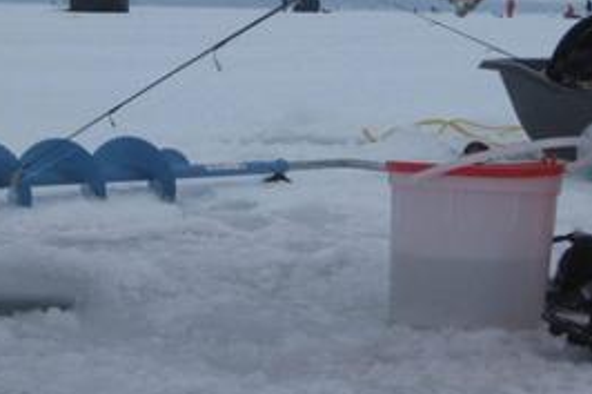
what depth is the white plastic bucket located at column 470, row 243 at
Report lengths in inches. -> Somewhere near 77.2 inches.
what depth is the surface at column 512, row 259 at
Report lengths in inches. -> Somewhere near 77.5 inches.
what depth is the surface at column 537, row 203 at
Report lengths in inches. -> Somewhere near 77.1 inches.
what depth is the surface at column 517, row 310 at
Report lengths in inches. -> Somewhere near 77.9 inches.
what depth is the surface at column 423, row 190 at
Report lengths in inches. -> Somewhere near 77.1 inches.
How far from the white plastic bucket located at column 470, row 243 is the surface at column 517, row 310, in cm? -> It comes to 9.3 centimetres.
